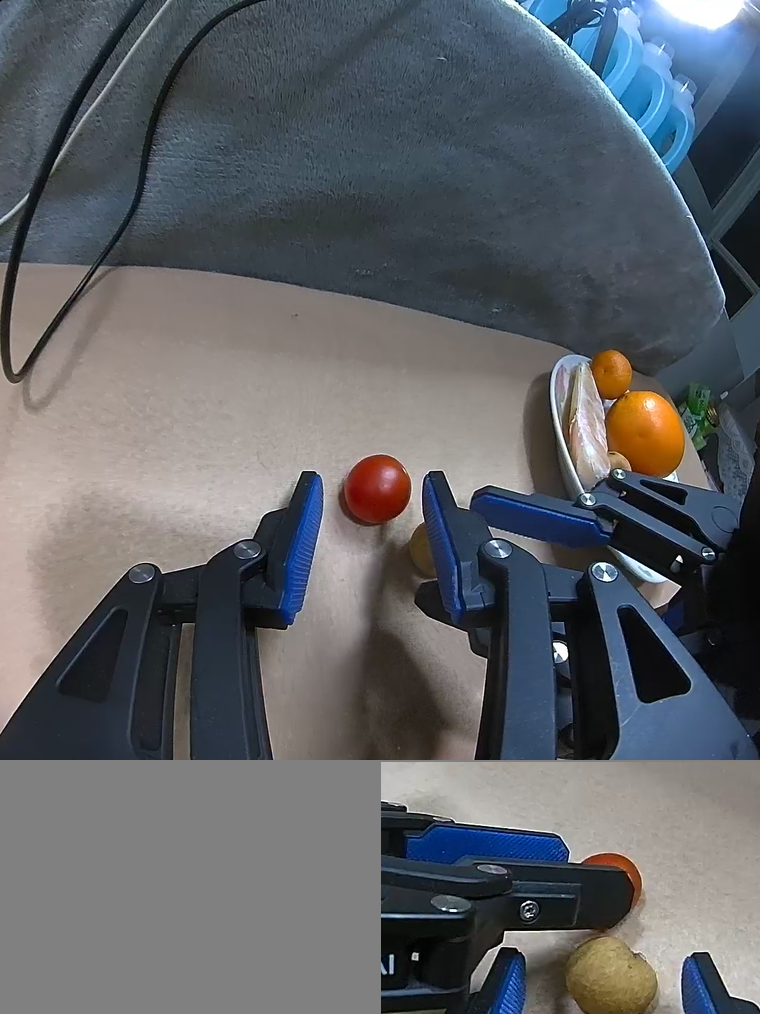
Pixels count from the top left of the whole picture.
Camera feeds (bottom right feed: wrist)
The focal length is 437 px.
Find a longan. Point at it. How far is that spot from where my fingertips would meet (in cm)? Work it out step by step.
Where the fingertips would meet: at (601, 972), depth ≈ 12.9 cm
Longan: at (611, 987), depth ≈ 12.1 cm
Forward = object depth − fingertip depth = 12.1 − 12.9 = -0.8 cm
Right of the fingertips ≈ 0.3 cm
Down from the fingertips ≈ 0.2 cm
Total distance = √(forward² + right² + down²) = √((-0.8)² + 0.3² + 0.2²) = 0.9 cm
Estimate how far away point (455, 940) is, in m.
0.067
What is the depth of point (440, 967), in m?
0.065
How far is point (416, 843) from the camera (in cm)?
13.3
